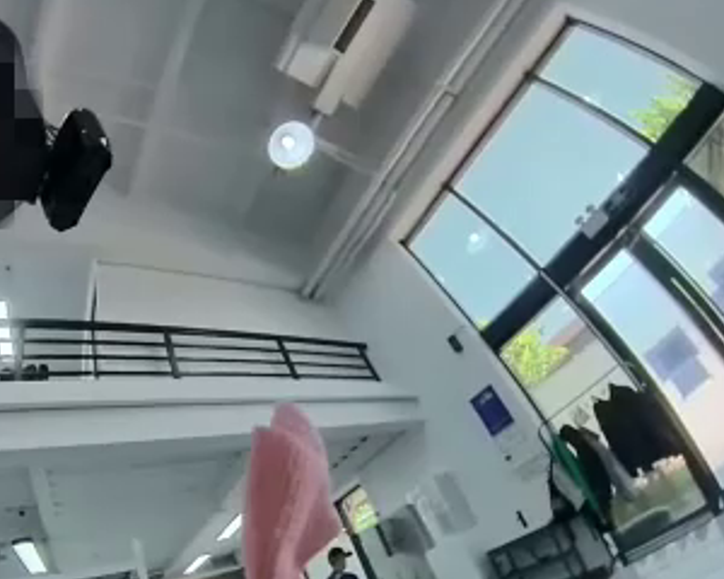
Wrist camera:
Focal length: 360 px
### please estimate depth for the surface at (18, 510)
Give it in centimeters.
About 187 centimeters.

### How far is the surface at (102, 235) from the surface at (18, 510)? Give it in centimeters.
About 358 centimeters.

### Work out how far the surface at (481, 213) is from the camera's viewpoint. Give it in centimeters.
About 455 centimeters.

### What is the distance between the surface at (452, 170) and the surface at (486, 107), measured point to point? Give it in centimeters.
About 85 centimeters.

### Give me the depth of the surface at (486, 107). Give it in centimeters.
About 442 centimeters.

